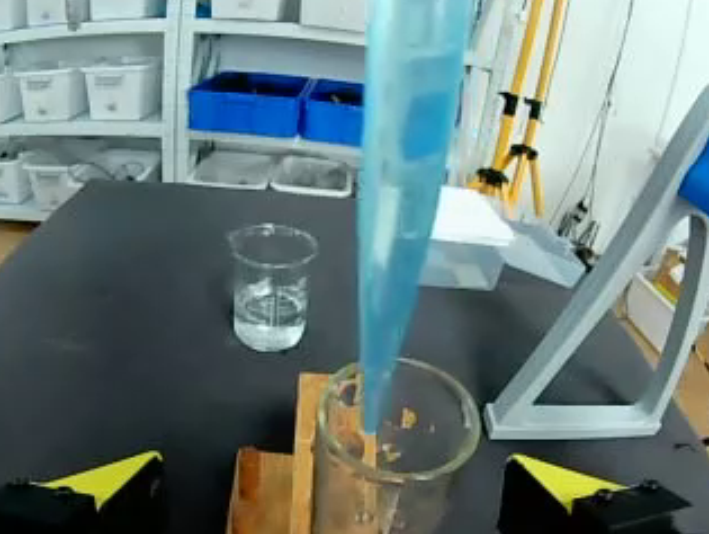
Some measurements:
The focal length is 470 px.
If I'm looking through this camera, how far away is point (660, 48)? The camera is separated from point (660, 48) by 201.4 cm.
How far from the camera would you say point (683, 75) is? The distance from the camera to point (683, 75) is 208.6 cm.
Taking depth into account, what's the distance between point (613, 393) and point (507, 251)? A string stretched from point (613, 393) to point (507, 251) would measure 18.4 cm.
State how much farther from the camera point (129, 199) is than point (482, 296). The depth gap between point (482, 296) and the farther point (129, 199) is 8.6 cm.
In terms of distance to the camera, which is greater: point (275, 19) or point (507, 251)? Measured from the camera, the farther of point (275, 19) and point (507, 251) is point (275, 19).
